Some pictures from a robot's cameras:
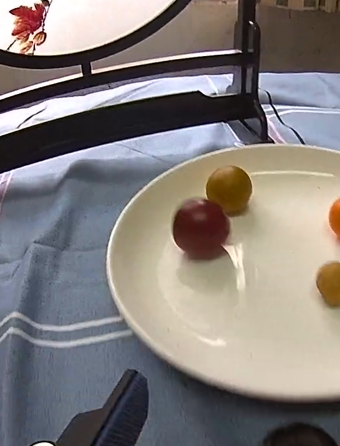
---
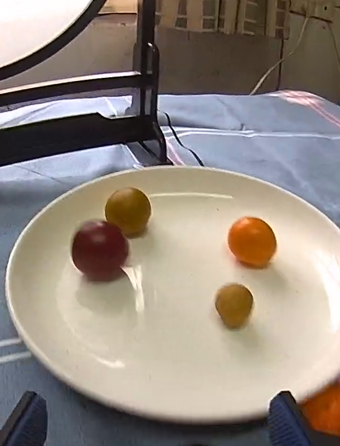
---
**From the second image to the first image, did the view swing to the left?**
yes

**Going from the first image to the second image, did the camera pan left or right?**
right

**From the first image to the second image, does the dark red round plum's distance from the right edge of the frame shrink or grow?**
grow

